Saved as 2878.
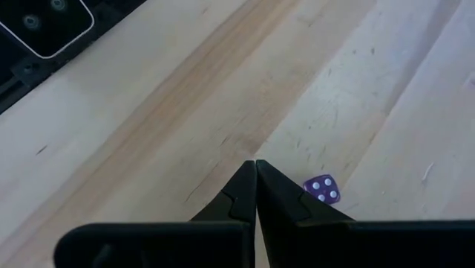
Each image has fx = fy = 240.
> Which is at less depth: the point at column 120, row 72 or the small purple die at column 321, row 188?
small purple die at column 321, row 188
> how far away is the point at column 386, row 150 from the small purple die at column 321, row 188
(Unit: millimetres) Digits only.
48
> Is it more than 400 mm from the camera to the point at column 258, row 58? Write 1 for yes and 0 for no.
0
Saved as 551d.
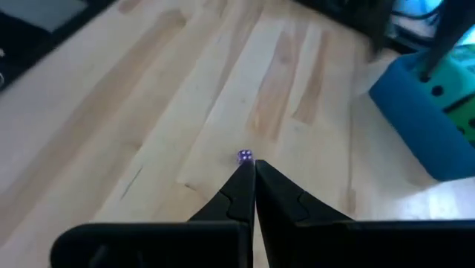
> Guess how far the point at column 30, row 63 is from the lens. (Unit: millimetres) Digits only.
250
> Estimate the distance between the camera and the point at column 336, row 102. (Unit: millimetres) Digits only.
360
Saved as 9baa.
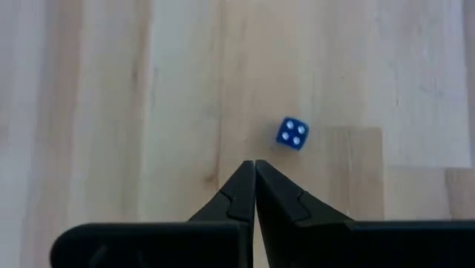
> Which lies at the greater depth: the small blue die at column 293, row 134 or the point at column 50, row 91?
point at column 50, row 91
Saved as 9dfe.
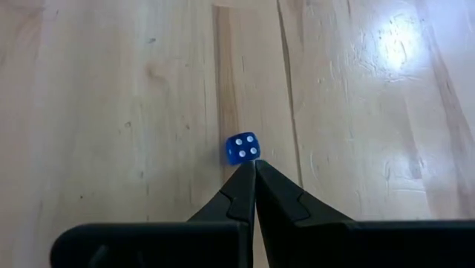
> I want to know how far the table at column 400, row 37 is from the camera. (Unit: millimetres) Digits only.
179
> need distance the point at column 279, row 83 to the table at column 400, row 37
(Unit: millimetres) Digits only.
110
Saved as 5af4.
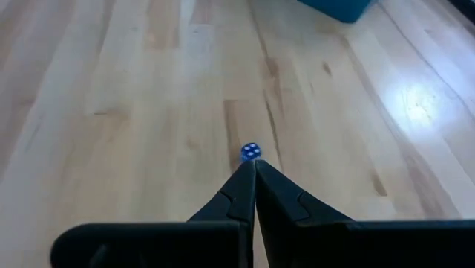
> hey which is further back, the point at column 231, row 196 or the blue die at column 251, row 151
blue die at column 251, row 151
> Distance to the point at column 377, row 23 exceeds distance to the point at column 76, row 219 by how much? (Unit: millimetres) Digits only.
179
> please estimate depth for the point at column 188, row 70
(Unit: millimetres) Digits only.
265
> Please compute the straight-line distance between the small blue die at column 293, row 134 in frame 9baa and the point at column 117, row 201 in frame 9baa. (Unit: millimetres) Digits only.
106
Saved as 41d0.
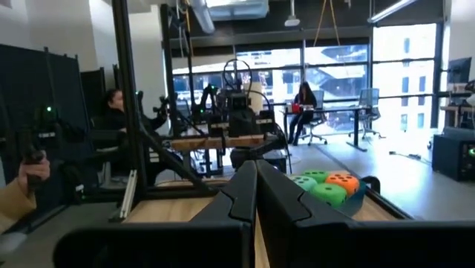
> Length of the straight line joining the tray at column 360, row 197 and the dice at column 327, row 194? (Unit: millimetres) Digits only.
146
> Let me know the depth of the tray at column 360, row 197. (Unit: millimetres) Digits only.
658
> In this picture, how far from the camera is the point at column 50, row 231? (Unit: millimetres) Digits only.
2118
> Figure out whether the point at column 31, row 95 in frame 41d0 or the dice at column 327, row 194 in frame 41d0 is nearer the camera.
dice at column 327, row 194 in frame 41d0
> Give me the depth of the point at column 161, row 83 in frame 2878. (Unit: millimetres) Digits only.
154
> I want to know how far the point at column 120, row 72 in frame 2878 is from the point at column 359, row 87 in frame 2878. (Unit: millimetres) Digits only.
152
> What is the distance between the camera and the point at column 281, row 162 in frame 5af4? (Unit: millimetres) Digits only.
214
